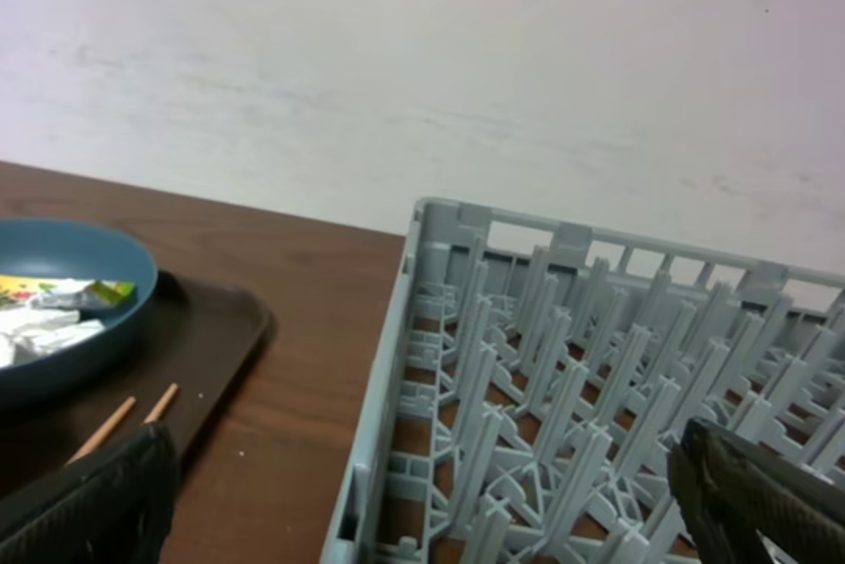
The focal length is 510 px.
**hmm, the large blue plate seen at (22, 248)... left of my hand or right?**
Left.

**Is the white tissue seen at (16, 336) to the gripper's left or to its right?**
Left.

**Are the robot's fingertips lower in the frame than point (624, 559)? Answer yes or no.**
No.

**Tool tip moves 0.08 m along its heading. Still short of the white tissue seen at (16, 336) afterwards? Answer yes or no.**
Yes.

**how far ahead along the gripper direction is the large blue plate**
0.298 m.

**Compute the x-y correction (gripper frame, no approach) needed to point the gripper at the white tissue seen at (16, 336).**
Left by 0.252 m, down by 0.092 m.

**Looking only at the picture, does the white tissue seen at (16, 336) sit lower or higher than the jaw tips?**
Higher.

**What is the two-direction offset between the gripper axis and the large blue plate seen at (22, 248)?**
Left by 0.313 m, down by 0.071 m.

